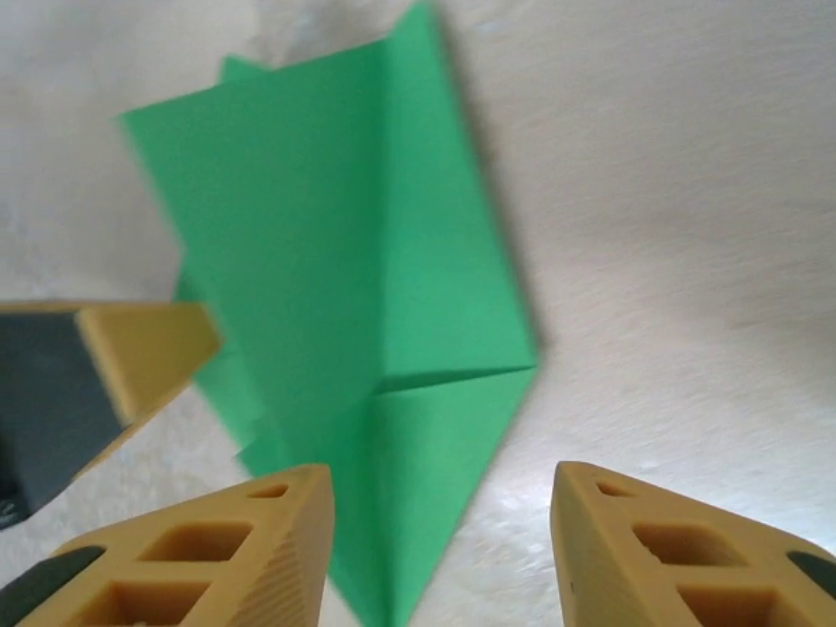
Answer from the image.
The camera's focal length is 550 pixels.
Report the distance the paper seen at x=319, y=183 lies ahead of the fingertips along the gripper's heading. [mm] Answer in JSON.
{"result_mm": 75}
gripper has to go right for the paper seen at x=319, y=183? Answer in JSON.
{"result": false}
